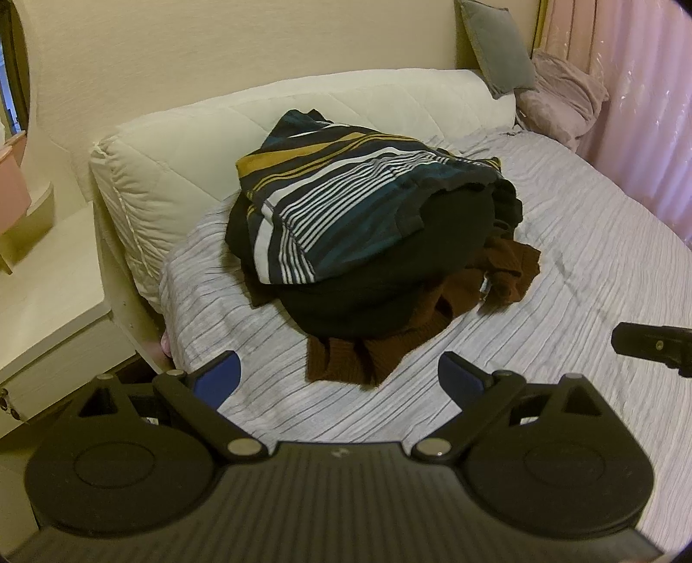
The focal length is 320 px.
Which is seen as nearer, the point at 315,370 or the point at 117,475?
the point at 117,475

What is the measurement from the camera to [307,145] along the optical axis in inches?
20.18

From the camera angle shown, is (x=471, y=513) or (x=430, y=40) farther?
(x=430, y=40)

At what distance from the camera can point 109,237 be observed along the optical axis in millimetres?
603

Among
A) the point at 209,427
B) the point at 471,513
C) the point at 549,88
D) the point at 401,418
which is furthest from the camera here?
the point at 549,88

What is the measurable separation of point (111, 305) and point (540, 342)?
740mm

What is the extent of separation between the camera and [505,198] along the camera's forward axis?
0.451m

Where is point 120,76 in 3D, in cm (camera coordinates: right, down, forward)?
(-44.1, -40.9, 41.6)

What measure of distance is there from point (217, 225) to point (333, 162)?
254 millimetres

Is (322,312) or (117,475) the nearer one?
(117,475)

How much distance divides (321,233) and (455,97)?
74.3 cm

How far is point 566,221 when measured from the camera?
0.676m

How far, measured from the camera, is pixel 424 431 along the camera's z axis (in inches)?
15.10

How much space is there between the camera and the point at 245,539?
37 millimetres

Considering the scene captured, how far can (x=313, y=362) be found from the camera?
16.60 inches

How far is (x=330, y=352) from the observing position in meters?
0.416

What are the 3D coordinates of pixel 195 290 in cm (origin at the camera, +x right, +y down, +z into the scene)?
(-25.3, 0.9, 50.6)

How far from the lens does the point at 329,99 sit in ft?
2.030

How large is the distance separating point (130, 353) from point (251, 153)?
451 millimetres

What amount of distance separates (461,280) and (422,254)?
93mm

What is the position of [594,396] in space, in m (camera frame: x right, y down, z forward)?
(0.071, 0.032, 0.067)

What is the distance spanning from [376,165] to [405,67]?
25.53 inches

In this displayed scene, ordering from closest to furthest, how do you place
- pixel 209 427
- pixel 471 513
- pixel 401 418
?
pixel 471 513, pixel 209 427, pixel 401 418
